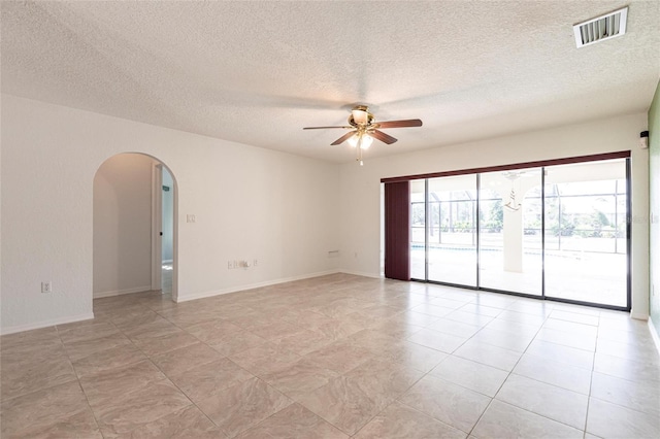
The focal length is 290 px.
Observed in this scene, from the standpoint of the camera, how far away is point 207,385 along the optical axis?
233 centimetres

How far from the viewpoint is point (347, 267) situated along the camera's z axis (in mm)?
7453

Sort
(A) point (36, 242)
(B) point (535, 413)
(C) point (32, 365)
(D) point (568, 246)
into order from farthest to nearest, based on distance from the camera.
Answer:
(D) point (568, 246) > (A) point (36, 242) > (C) point (32, 365) > (B) point (535, 413)

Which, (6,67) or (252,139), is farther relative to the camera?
(252,139)

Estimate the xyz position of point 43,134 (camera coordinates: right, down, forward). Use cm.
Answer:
(-352, -105, 362)

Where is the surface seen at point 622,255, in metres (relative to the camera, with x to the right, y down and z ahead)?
(6.01, 0.73, 6.05)

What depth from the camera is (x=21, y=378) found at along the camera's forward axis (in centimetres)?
243

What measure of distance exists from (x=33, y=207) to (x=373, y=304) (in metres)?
4.64

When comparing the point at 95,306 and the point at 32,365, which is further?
the point at 95,306

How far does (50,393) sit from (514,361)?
3.86 m

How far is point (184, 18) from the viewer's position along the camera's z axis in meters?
2.10

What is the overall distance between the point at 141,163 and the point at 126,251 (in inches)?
65.7

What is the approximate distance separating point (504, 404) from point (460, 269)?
5.84 meters

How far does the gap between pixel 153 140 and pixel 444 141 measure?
16.1 ft

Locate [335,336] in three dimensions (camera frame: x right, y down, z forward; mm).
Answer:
(64, 1329, 3342)

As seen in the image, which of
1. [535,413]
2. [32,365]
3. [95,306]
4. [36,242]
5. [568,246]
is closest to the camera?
[535,413]

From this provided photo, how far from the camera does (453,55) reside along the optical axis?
8.38ft

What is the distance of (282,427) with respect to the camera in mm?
1856

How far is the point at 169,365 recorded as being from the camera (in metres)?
2.66

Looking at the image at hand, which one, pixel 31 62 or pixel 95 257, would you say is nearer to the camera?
pixel 31 62

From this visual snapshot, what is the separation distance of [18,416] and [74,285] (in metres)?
2.31

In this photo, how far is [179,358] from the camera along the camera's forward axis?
2801 millimetres

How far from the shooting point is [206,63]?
2.70 m
